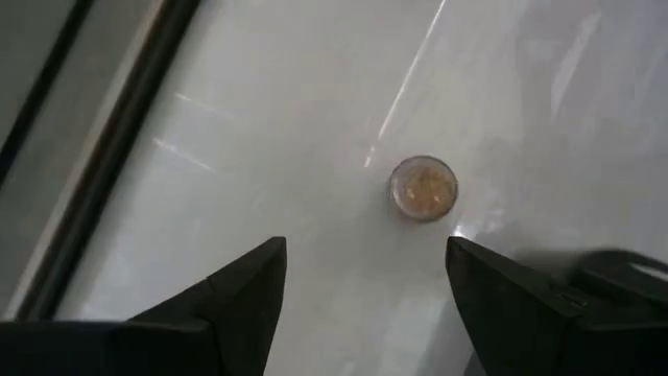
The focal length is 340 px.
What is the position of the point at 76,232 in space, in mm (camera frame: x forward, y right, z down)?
(259, -201, 32)

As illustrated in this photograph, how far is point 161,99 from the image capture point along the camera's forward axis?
26.6 centimetres

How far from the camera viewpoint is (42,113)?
27.0cm

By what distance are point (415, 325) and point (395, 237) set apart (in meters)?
0.06

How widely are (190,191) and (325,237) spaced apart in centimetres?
11.0

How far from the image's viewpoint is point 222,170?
0.843 feet

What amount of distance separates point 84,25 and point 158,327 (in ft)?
1.06

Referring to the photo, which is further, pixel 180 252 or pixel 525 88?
pixel 180 252

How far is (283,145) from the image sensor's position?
0.25 metres

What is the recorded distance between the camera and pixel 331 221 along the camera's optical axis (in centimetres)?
24.6

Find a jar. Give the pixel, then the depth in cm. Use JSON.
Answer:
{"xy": [424, 188], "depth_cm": 18.5}

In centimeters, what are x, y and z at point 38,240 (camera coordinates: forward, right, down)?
(25.8, -23.0, 3.8)

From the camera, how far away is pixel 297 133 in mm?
252

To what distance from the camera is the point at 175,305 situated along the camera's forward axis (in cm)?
6.4

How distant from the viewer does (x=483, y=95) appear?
23.9 cm

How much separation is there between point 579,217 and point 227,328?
0.25 meters

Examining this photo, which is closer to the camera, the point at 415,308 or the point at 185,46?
the point at 415,308
